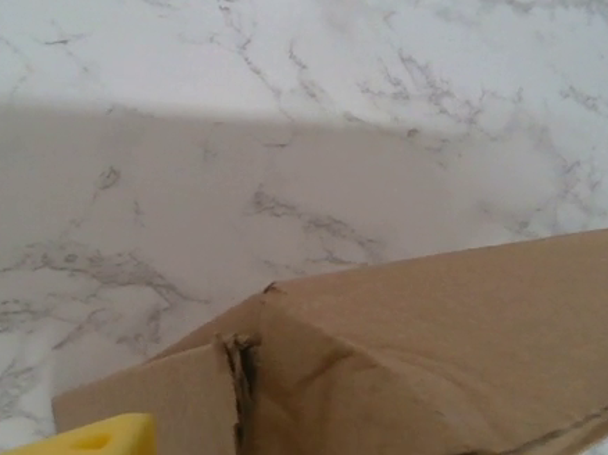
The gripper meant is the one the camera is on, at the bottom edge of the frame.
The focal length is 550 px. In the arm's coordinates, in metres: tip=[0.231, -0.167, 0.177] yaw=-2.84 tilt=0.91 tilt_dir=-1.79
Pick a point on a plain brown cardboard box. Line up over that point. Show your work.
Plain brown cardboard box: pixel (338, 384)
Where the gripper would land: (260, 444)
Offset right in the image: about 0.004 m
Offset up in the image: about 0.009 m
Image right, in the arm's axes = (cos(yaw), sin(yaw)) = (cos(-2.84), sin(-2.84)) = (-0.955, -0.297)
Image up, in the arm's axes = (-sin(yaw), cos(yaw)) = (0.297, -0.955)
Move = offset right * image right + offset up * image up = 0.004 * (-0.955, -0.297) + 0.009 * (0.297, -0.955) = (-0.001, -0.010) m
Target = tip + move = (0.231, -0.167) + (-0.001, -0.010) = (0.230, -0.177) m
Length of the move = sqrt((-0.001)^2 + (-0.010)^2) = 0.010 m
Lined up already (within 0.02 m)? 0.010 < 0.02, so yes
